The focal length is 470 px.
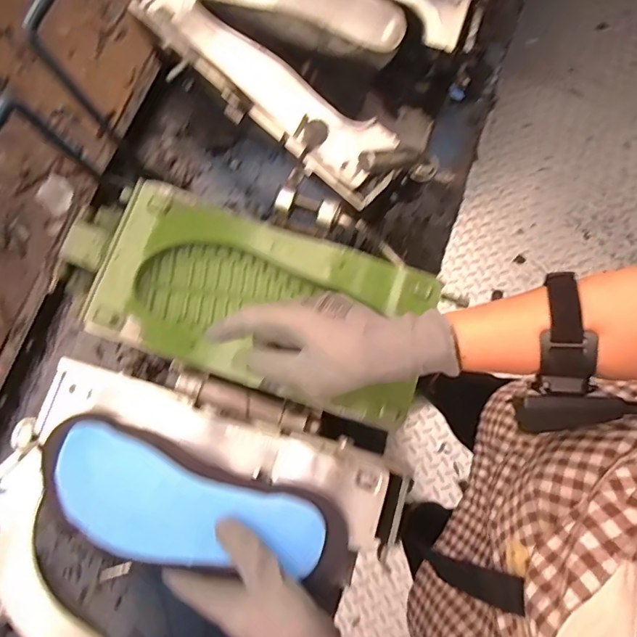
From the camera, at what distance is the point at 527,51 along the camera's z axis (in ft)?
5.46

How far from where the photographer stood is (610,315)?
315 millimetres

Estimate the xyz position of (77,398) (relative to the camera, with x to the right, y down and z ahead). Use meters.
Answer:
(-0.238, 0.079, 0.466)

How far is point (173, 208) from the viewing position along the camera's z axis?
0.50 meters

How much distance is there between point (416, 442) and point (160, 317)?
0.98 metres

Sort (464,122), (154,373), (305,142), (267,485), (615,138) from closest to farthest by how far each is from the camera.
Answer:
(267,485) < (305,142) < (154,373) < (464,122) < (615,138)

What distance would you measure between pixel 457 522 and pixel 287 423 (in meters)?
0.30

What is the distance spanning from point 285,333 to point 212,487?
0.558 feet

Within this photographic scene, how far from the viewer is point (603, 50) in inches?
64.03

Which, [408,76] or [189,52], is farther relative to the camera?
[408,76]

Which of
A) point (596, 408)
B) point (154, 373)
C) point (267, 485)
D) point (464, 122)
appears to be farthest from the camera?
point (464, 122)

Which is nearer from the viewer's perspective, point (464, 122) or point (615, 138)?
point (464, 122)

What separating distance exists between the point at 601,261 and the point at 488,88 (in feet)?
3.02

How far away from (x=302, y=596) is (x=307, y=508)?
0.07m

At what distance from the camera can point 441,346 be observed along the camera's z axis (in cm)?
35.1

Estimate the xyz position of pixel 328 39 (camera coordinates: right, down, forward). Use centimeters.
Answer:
(1.2, -33.9, 57.4)

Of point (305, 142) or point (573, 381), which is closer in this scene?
point (573, 381)

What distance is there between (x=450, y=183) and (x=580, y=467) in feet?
1.58

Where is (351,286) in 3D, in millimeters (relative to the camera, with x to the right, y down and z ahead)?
(35, -35, 507)

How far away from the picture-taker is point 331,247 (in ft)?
1.69

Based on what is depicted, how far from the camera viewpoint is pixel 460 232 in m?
1.44

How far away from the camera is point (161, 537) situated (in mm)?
417

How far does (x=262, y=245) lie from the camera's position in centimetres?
51.8
